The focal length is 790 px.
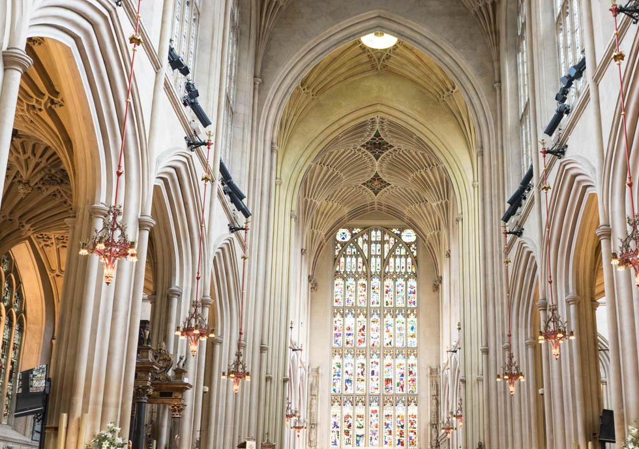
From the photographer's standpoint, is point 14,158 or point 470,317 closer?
point 14,158

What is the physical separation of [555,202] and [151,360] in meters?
8.82

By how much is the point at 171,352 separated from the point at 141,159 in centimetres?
447

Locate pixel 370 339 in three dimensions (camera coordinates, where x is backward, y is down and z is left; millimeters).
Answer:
(-45868, 6700, -2993)

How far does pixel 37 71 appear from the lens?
12765 millimetres

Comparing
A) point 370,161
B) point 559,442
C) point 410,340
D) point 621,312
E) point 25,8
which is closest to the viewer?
point 25,8

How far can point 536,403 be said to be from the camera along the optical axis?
1974 centimetres

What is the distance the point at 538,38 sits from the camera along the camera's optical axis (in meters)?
18.6

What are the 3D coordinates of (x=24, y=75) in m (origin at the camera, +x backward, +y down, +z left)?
(-12.73, -2.30, 4.54)

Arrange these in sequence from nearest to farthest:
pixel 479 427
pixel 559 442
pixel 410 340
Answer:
pixel 559 442 → pixel 479 427 → pixel 410 340

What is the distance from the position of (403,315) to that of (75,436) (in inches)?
1421

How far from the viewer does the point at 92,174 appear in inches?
493

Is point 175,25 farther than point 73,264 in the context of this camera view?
Yes

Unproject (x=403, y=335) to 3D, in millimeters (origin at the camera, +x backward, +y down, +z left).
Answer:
(-45814, 6521, -4901)

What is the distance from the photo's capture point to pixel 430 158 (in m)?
36.1

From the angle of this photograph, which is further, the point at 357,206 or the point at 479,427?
the point at 357,206

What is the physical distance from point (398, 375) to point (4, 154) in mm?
38514

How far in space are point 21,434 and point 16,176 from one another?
8.26 meters

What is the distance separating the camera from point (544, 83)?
1838 centimetres

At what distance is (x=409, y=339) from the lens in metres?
45.6

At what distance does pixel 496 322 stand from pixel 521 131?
19.0 feet

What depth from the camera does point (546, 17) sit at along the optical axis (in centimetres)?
1847

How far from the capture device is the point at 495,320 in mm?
23964
